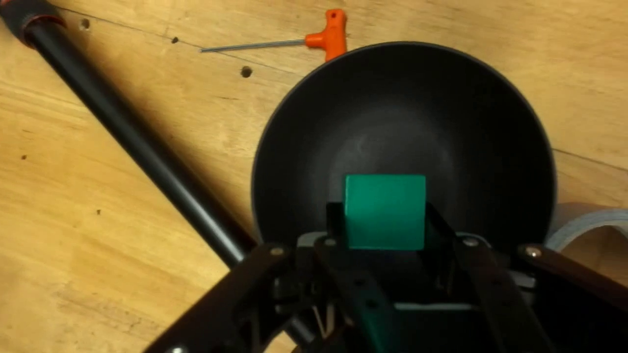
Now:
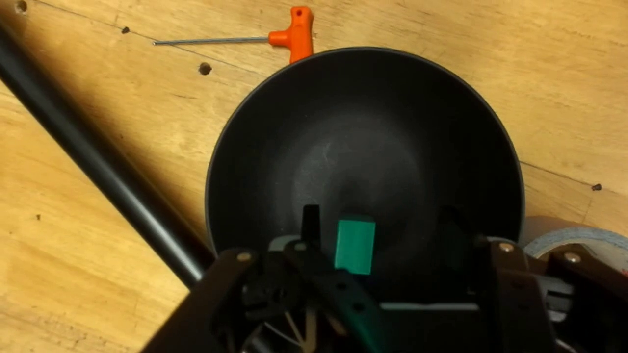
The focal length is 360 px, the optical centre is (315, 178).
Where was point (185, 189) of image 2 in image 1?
[229, 183]
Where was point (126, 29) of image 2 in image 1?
[176, 39]
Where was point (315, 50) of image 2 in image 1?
[348, 49]
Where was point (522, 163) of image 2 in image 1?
[555, 150]
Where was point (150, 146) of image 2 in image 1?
[197, 144]
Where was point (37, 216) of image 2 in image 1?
[97, 211]
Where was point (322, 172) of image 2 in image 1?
[357, 164]
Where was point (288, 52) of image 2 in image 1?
[323, 52]
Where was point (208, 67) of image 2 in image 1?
[249, 70]
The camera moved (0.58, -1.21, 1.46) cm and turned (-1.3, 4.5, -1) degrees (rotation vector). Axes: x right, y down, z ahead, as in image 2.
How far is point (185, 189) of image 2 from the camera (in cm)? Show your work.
Same point in image 1: (229, 183)
Lens distortion: small
With the camera's turn undone = (229, 183) rotated by (1.3, -4.5, 1) degrees = (198, 173)
Shift in y = 173 - 189 = -16 px
Pixels from centre = 173 - 178 = -5 px
Depth = (focal length * move down - pixels from centre * move ahead) / shift = (360 * (-1.21) - (-5) * 1.46) / (-16) = (-435.6 - (-7.3)) / (-16) = -428.3 / (-16) = 26.8 cm
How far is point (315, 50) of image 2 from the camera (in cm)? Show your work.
Same point in image 1: (348, 49)
Lens distortion: small
With the camera's turn undone = (348, 49) rotated by (1.3, -4.5, 1) degrees = (322, 41)
Shift in y = 41 - 50 = -9 px, too small to triangulate
Depth ≈ 26.2 cm
